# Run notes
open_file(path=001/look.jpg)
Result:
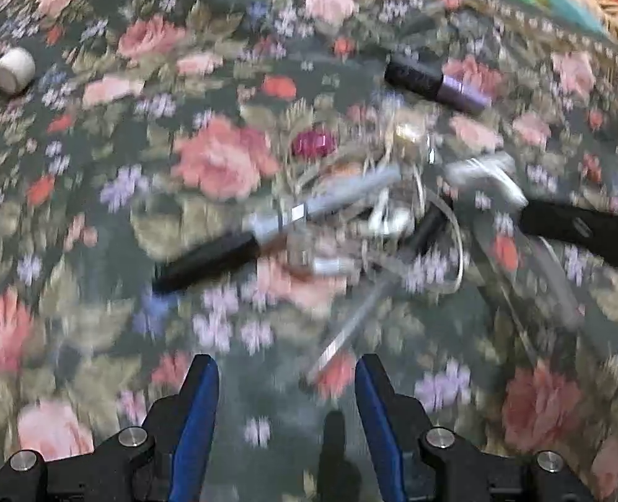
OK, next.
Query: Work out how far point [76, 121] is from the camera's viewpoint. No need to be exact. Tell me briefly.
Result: In camera coordinates, point [76, 121] has a depth of 0.21 m.
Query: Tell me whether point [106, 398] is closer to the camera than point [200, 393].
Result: no
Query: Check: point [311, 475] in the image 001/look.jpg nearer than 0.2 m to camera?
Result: yes
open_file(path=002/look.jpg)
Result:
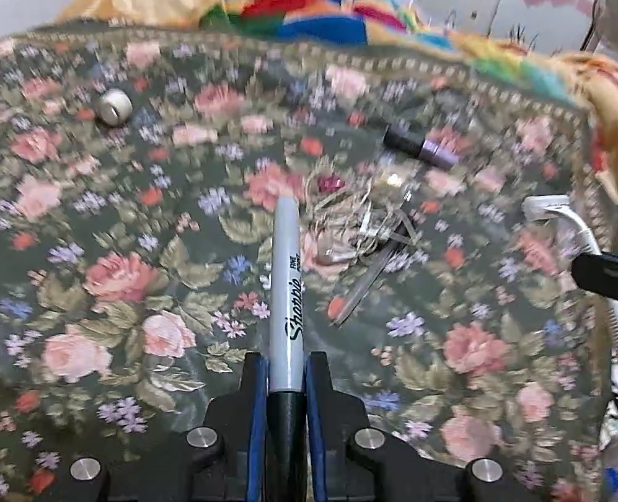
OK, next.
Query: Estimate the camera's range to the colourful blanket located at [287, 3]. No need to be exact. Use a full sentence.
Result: The colourful blanket located at [287, 3] lies at roughly 0.56 m from the camera.
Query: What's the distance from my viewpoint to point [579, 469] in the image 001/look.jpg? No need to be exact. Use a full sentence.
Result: The camera is separated from point [579, 469] in the image 001/look.jpg by 0.13 m.
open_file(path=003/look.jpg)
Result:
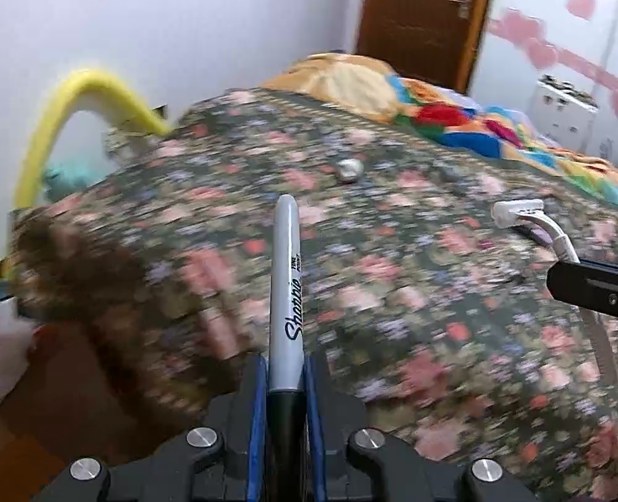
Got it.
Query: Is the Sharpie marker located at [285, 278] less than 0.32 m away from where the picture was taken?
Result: yes
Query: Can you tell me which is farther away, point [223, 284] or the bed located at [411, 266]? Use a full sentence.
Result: Between point [223, 284] and the bed located at [411, 266], the object deeper in the scene is the bed located at [411, 266].
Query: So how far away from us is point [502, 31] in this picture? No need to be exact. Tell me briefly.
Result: Point [502, 31] is at a depth of 1.72 m.
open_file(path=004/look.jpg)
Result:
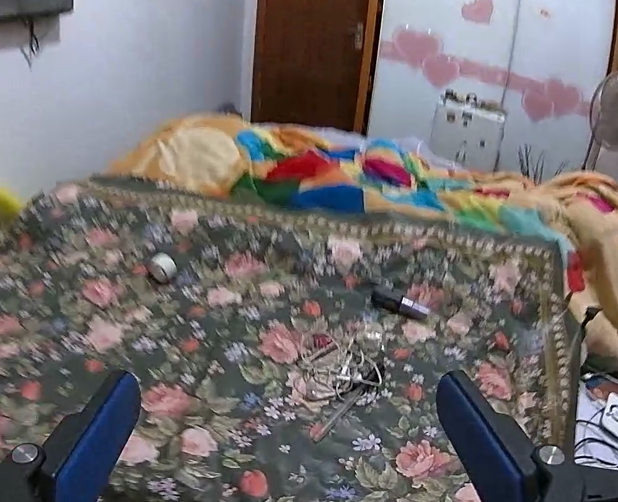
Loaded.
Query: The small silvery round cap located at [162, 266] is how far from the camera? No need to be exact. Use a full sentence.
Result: The depth at the small silvery round cap located at [162, 266] is 0.51 m.
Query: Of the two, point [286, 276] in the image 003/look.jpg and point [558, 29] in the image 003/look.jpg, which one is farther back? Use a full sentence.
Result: Between point [558, 29] in the image 003/look.jpg and point [286, 276] in the image 003/look.jpg, the one that lies farther from the camera is point [558, 29] in the image 003/look.jpg.
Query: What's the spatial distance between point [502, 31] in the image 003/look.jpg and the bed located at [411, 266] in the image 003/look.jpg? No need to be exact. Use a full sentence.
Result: From point [502, 31] in the image 003/look.jpg to the bed located at [411, 266] in the image 003/look.jpg it is 2.05 m.
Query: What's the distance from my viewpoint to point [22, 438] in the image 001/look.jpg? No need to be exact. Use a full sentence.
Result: In camera coordinates, point [22, 438] in the image 001/look.jpg has a depth of 0.11 m.
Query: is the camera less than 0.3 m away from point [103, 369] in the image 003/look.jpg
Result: no
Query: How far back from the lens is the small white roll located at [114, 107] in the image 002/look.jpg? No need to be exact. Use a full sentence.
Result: From where the picture was taken, the small white roll located at [114, 107] in the image 002/look.jpg is about 0.35 m away.
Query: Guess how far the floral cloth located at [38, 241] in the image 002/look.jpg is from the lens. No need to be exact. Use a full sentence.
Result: Measured from the camera, the floral cloth located at [38, 241] in the image 002/look.jpg is 0.26 m away.
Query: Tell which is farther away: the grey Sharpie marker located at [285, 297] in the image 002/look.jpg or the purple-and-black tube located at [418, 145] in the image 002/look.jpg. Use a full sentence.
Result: Of the grey Sharpie marker located at [285, 297] in the image 002/look.jpg and the purple-and-black tube located at [418, 145] in the image 002/look.jpg, the one with the larger depth is the purple-and-black tube.
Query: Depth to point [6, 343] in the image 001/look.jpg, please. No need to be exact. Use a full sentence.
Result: From the look of it, point [6, 343] in the image 001/look.jpg is 0.13 m from the camera.
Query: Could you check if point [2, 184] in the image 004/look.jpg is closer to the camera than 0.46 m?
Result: no
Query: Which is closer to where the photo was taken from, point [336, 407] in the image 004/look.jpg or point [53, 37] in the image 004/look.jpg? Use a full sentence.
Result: When point [336, 407] in the image 004/look.jpg and point [53, 37] in the image 004/look.jpg are compared by distance to the camera, the closer is point [336, 407] in the image 004/look.jpg.
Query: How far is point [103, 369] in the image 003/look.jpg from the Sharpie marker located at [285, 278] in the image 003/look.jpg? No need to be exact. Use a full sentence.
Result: The direct distance between point [103, 369] in the image 003/look.jpg and the Sharpie marker located at [285, 278] in the image 003/look.jpg works out to 0.74 m.
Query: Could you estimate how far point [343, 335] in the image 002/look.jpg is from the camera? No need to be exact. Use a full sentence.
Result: Seen from the camera, point [343, 335] in the image 002/look.jpg lies at a depth of 0.25 m.
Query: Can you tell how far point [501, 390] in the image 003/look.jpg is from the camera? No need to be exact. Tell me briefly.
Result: The depth of point [501, 390] in the image 003/look.jpg is 0.36 m.
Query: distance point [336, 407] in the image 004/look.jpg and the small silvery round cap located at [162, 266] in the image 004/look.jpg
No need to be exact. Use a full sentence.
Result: Point [336, 407] in the image 004/look.jpg and the small silvery round cap located at [162, 266] in the image 004/look.jpg sit about 0.31 m from each other.
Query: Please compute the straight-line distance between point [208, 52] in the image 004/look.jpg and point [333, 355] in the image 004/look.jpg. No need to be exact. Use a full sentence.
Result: Measured point to point, point [208, 52] in the image 004/look.jpg and point [333, 355] in the image 004/look.jpg are 2.29 m apart.
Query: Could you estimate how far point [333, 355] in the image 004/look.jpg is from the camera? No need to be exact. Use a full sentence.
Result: Looking through the camera, point [333, 355] in the image 004/look.jpg is about 0.43 m away.
